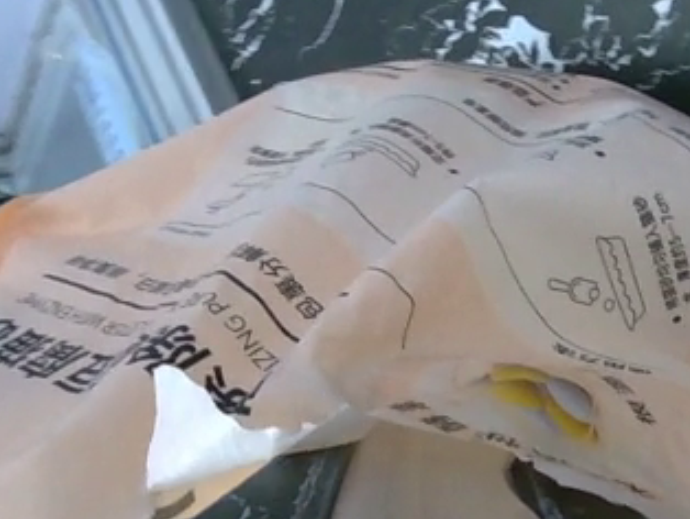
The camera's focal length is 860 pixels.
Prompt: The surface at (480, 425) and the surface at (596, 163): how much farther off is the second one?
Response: 0.058 m.

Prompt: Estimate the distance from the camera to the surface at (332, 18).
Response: 0.387 m.

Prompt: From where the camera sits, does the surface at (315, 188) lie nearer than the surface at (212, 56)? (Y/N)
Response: Y

